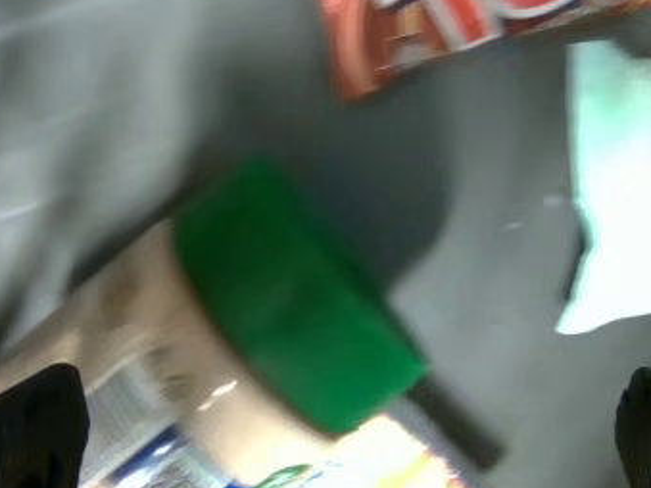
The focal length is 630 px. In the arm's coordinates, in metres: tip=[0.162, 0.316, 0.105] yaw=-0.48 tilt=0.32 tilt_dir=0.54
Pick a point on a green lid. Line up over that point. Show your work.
Green lid: at (290, 300)
Going straight down, the gripper lands at: (321, 331)
Gap right in the picture ≈ -0.005 m
Gap up in the picture ≈ 0.006 m
Picture right, in the arm's axes = (cos(yaw), sin(yaw)) = (cos(-0.48), sin(-0.48)) = (0.887, -0.462)
Picture up, in the arm's axes = (-sin(yaw), cos(yaw)) = (0.462, 0.887)
Move = gap right * picture right + gap up * picture up = -0.005 * (0.887, -0.462) + 0.006 * (0.462, 0.887) = (-0.002, 0.008) m
Target = tip + move = (0.162, 0.316) + (-0.002, 0.008) = (0.160, 0.324) m
Distance to move = sqrt((-0.002)^2 + 0.008^2) = 0.008 m
Lined up before the move (within 0.02 m)? 0.008 < 0.02, so yes
